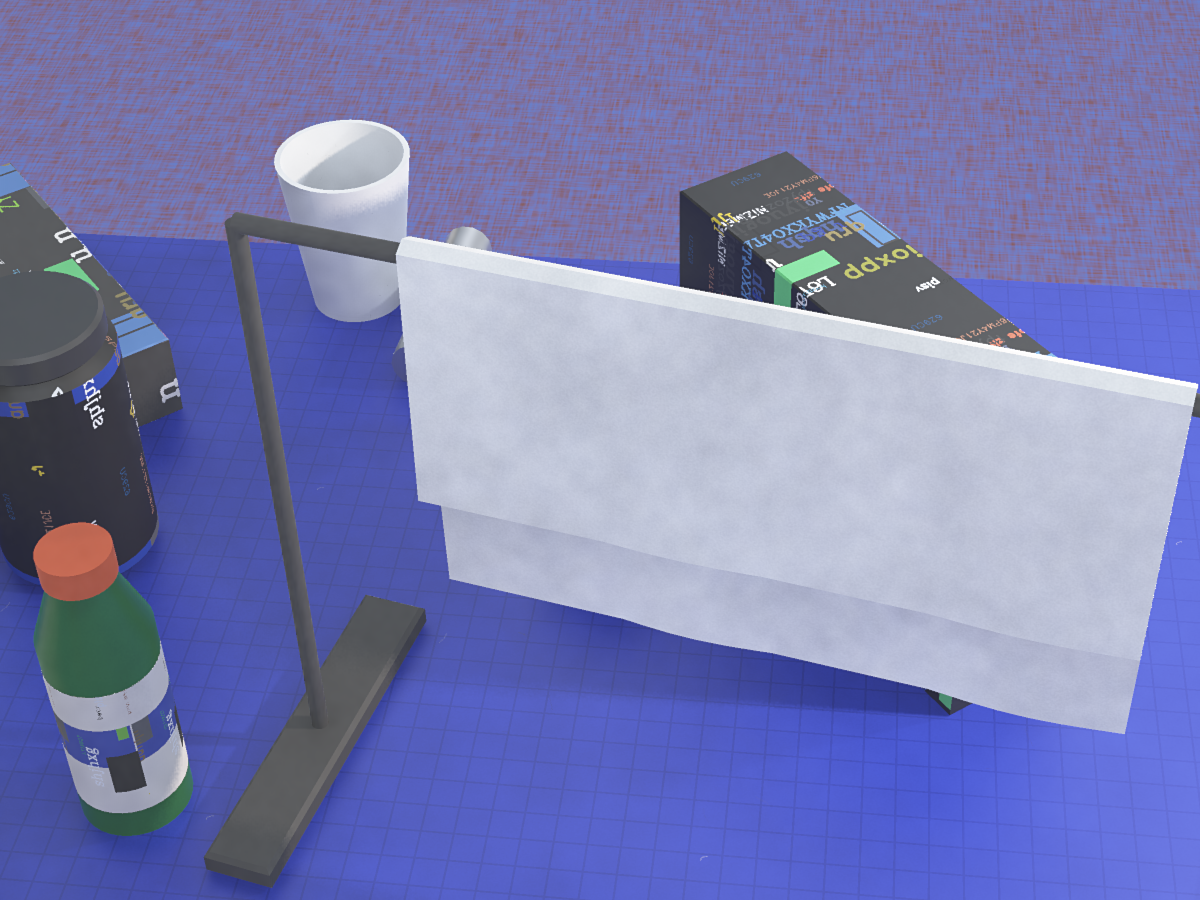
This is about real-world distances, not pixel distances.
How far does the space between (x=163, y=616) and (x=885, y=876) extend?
14.03 inches

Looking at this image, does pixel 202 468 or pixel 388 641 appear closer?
pixel 388 641

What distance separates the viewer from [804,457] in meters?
0.694

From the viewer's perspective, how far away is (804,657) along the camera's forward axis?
2.566ft

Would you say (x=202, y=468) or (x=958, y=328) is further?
(x=202, y=468)

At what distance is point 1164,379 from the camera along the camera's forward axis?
0.638 metres

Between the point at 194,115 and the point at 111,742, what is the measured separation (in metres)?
1.954

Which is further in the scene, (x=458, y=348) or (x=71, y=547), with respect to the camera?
(x=71, y=547)

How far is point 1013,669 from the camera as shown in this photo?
74.5 cm

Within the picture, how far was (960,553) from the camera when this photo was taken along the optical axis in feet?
2.285

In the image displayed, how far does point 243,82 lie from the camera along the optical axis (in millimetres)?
2733

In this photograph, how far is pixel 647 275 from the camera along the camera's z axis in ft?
3.803

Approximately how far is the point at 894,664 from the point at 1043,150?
1899 millimetres

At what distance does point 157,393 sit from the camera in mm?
1064

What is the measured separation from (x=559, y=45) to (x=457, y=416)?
2.117 metres

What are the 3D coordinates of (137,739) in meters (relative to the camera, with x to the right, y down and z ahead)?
(-0.187, 0.117, 0.832)

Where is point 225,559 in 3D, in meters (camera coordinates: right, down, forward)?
(-0.180, 0.053, 0.993)
